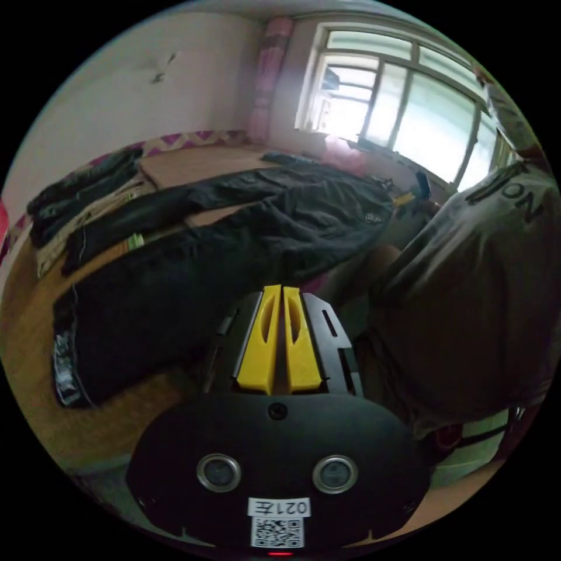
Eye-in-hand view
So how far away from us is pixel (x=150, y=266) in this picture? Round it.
17 cm
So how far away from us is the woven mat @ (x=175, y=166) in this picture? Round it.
64 cm
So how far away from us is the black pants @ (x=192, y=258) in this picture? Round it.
21 cm
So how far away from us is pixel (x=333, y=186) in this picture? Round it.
52 cm
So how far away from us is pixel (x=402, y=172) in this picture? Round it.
111 cm
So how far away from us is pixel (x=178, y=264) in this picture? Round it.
19 cm
